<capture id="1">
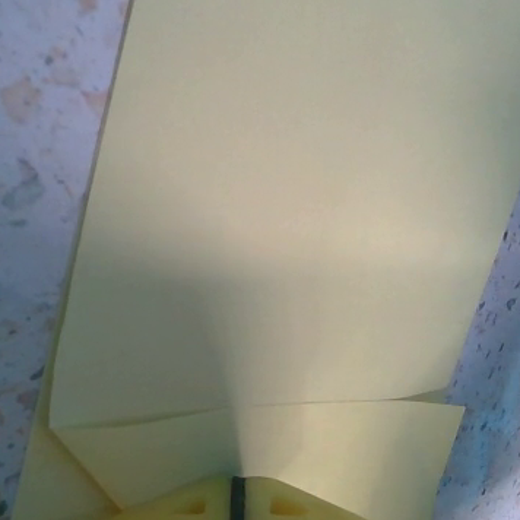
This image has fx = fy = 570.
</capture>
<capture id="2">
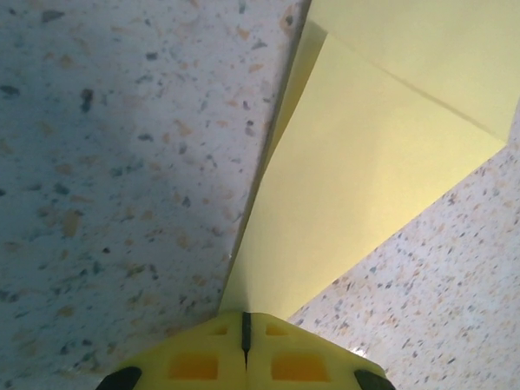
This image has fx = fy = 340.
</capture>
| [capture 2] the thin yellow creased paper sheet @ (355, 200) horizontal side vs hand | Right. |
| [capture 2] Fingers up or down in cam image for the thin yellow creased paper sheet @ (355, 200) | Up. |
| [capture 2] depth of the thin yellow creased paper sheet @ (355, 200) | 10 cm. |
